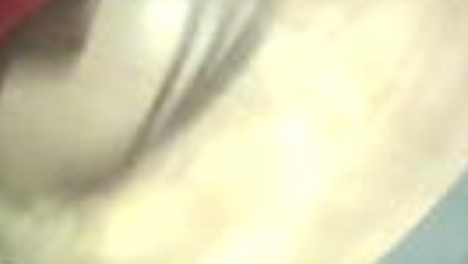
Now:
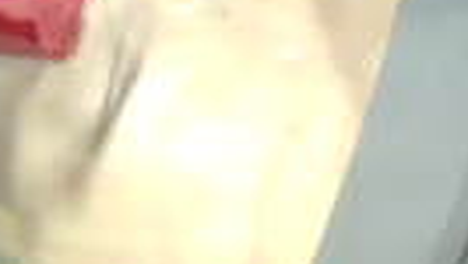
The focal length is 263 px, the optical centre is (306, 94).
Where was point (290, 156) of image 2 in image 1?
[418, 177]
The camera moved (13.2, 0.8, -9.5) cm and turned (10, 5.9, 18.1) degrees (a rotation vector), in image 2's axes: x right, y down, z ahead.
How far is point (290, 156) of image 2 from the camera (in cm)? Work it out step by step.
Same point in image 1: (418, 177)
Lens distortion: too large to triangulate
Estimated depth ≈ 33.1 cm
